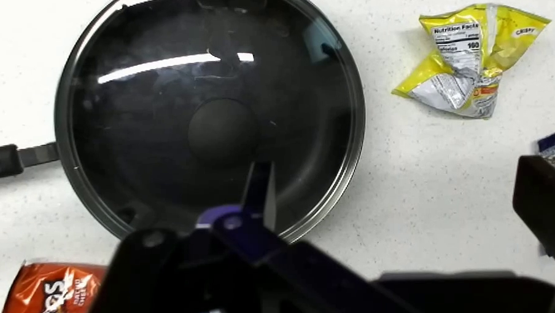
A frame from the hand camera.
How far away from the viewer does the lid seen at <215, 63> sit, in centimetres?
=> 46.2 cm from the camera.
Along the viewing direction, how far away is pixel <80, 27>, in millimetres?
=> 438 mm or so.
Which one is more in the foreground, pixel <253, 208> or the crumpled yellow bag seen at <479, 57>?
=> Pixel <253, 208> sits closer.
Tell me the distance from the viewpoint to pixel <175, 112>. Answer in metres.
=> 0.467 m or so.
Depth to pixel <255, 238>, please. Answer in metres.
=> The camera is 0.106 m from pixel <255, 238>.
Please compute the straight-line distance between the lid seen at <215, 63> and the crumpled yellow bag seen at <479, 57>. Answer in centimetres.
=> Somewhere around 26.7 cm.
